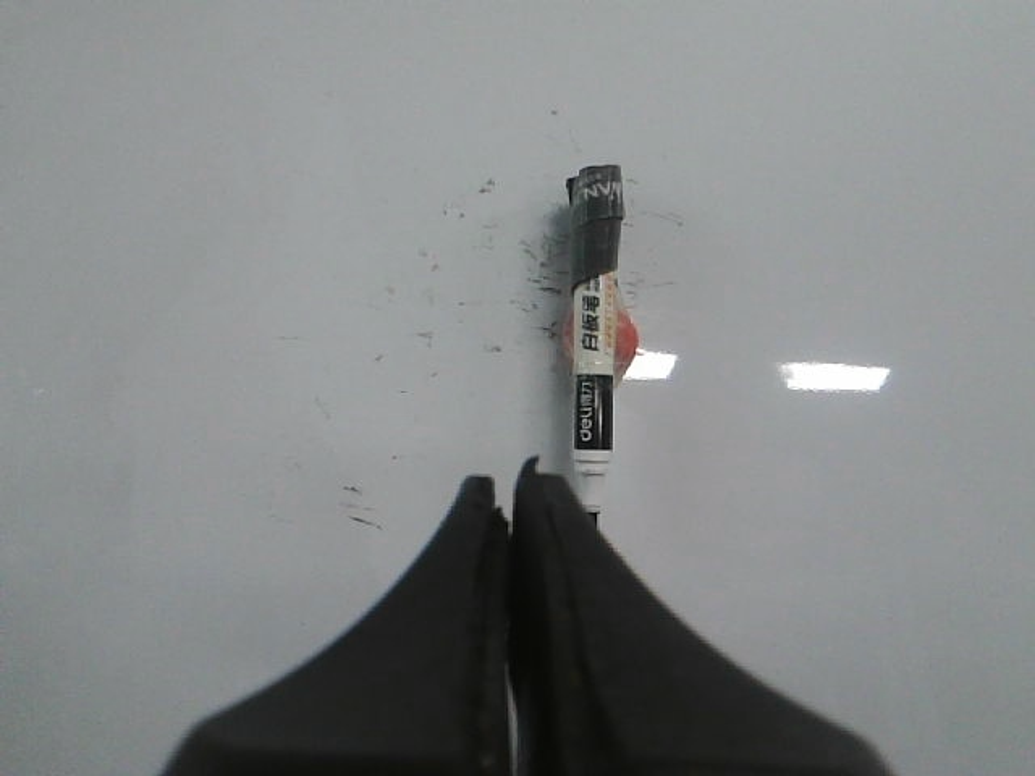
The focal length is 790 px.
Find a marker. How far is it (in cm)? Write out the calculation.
Location: (594, 189)
Opposite edges: (595, 167), (601, 505)
Apparent span = sqrt((601 - 595)^2 + (505 - 167)^2) = 338 px
True span ≈ 13.2 cm
Depth = focal length * true span / apparent span = 790 * 13.2 / 338 = 30.9 cm
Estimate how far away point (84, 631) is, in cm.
31.9
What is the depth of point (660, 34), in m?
0.329
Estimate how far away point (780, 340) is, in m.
0.319
